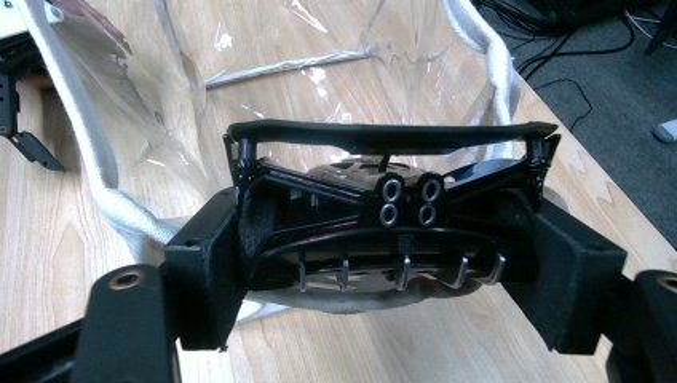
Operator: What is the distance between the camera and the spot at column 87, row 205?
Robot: 293 millimeters
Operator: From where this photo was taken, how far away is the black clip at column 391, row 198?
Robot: 73 millimeters
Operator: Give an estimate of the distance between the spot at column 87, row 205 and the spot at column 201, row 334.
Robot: 288 millimeters
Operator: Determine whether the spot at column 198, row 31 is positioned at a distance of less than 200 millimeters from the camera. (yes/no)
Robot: No
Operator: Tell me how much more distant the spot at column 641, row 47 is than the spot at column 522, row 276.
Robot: 1253 millimeters
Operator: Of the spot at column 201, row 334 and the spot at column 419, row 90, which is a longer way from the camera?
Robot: The spot at column 419, row 90
